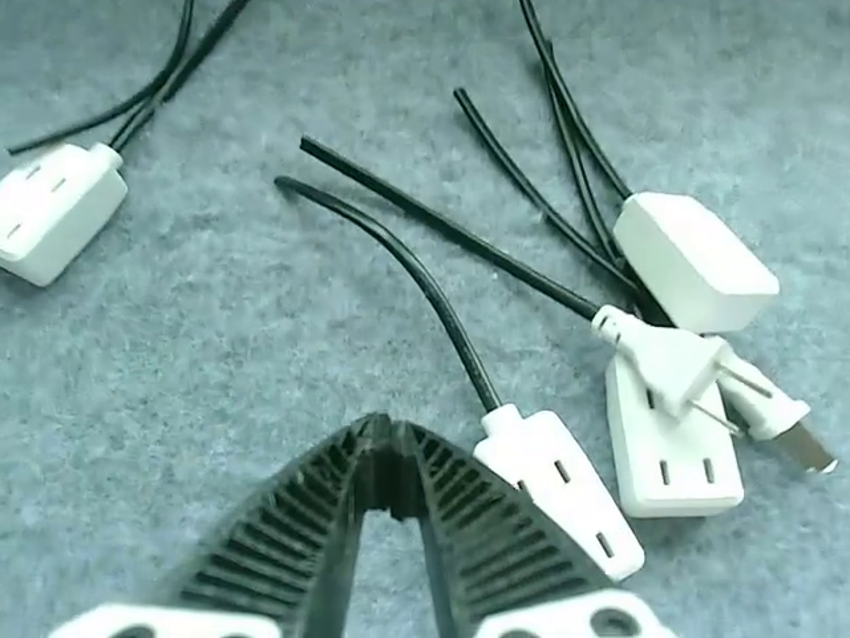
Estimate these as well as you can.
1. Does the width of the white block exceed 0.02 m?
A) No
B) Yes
B) Yes
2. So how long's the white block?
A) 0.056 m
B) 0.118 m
A) 0.056 m
